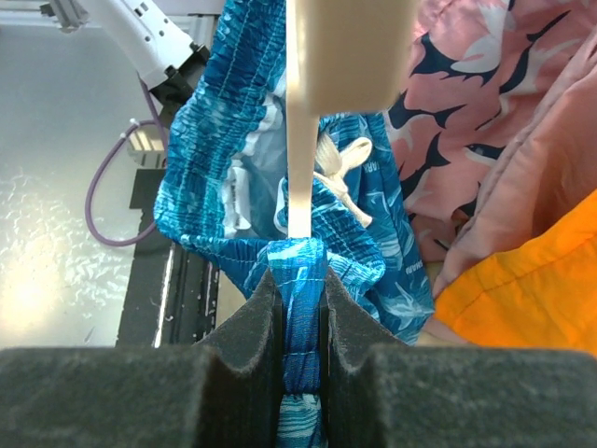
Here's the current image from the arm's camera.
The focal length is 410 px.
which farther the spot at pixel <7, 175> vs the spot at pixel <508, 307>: spot at pixel <7, 175>
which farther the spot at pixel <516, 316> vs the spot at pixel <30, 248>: spot at pixel <30, 248>
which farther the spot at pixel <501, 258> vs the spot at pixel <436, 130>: spot at pixel <436, 130>
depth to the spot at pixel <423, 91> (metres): 0.370
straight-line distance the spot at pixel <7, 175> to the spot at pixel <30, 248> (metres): 0.129
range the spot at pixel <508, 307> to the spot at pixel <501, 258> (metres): 0.067
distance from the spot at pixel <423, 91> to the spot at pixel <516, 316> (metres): 0.238
